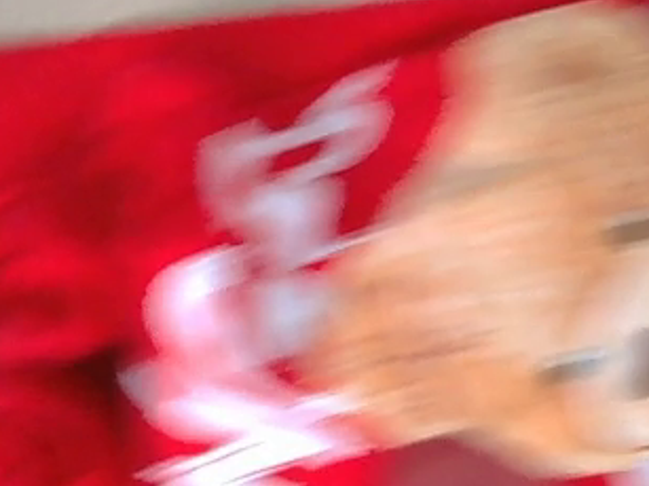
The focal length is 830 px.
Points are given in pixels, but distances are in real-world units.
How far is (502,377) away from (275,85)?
0.403 feet

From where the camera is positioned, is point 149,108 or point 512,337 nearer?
point 512,337

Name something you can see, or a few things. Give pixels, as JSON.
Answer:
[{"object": "shirt", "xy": [39, 337]}]

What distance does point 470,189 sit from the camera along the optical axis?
0.721 ft

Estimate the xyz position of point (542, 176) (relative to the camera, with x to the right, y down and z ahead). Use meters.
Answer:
(0.054, -0.017, 0.218)

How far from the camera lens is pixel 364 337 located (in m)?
0.228

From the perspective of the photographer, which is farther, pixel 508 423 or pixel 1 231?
pixel 1 231

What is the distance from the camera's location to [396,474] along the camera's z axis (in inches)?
8.91

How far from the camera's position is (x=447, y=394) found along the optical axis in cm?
21.9

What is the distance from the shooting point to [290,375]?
237 millimetres

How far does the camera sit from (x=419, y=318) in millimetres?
221

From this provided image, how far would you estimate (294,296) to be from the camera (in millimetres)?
240

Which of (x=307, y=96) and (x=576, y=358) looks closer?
(x=576, y=358)

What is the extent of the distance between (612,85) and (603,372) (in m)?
0.074

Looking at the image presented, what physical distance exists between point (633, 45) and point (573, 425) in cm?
10.0

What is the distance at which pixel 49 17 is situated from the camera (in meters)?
0.329

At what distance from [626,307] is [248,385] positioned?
0.339 feet

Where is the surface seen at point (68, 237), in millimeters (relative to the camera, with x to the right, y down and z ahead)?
(-93, -2, 295)
